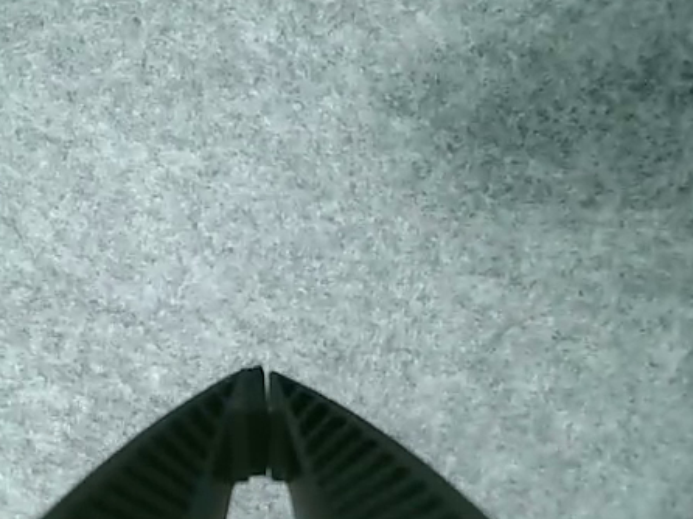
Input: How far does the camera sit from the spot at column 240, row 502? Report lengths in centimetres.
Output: 25.1
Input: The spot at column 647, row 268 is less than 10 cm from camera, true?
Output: No.
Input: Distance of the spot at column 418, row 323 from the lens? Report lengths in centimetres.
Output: 23.0
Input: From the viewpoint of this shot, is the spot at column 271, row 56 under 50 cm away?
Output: Yes.
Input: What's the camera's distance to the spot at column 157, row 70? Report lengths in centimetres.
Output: 21.1
